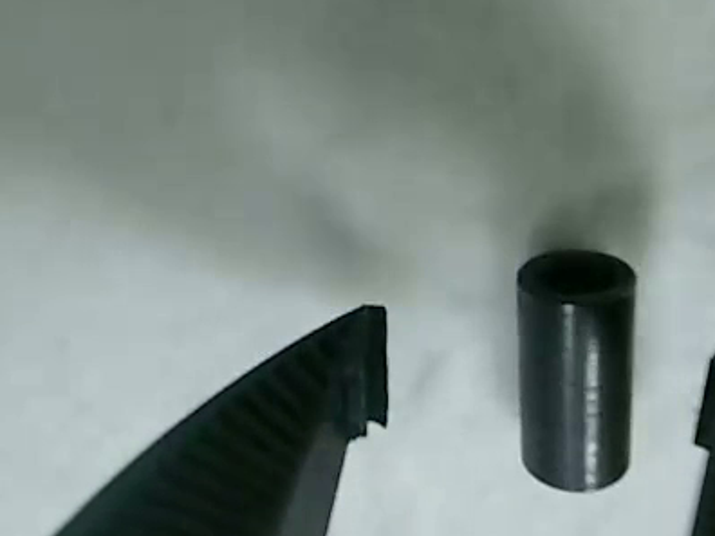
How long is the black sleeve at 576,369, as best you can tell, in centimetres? 4.2
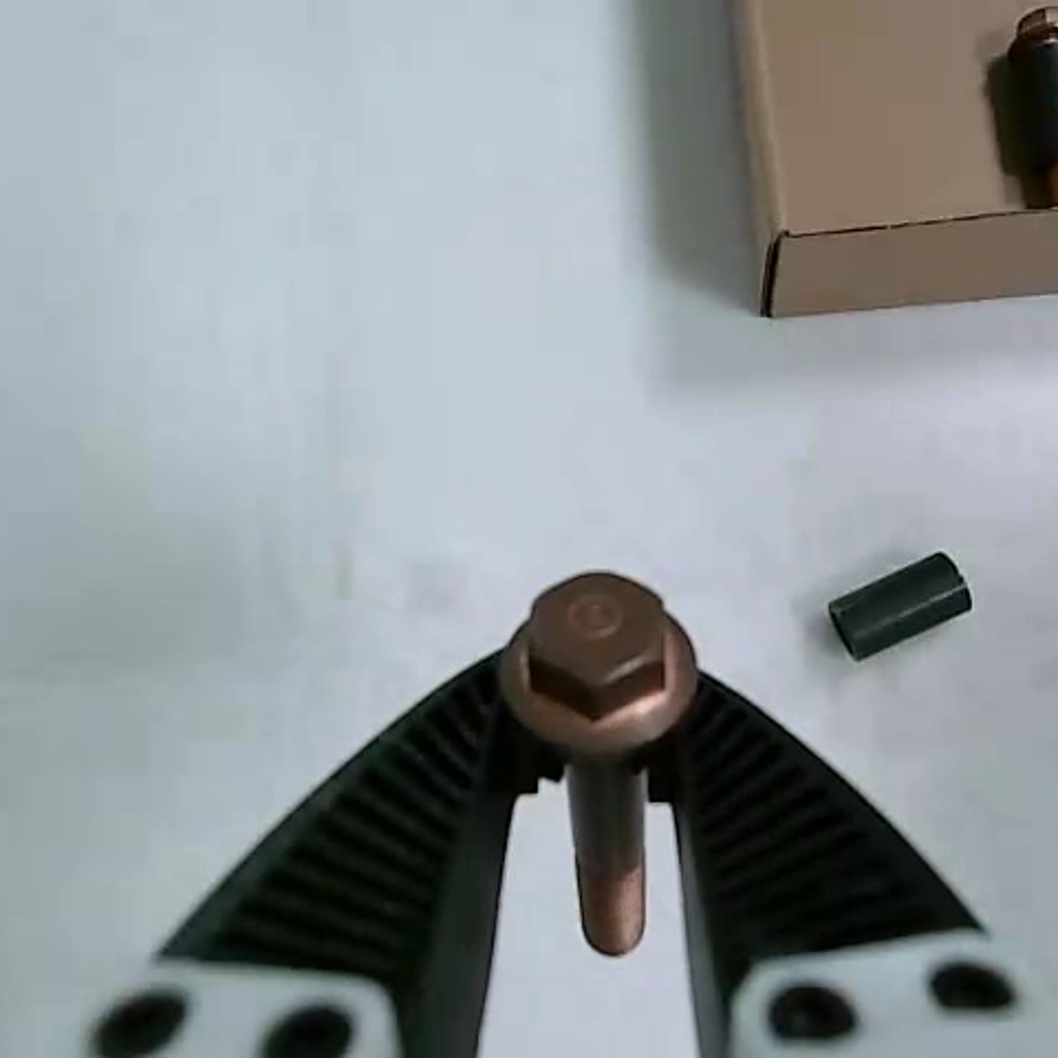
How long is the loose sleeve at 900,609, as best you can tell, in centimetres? 3.7
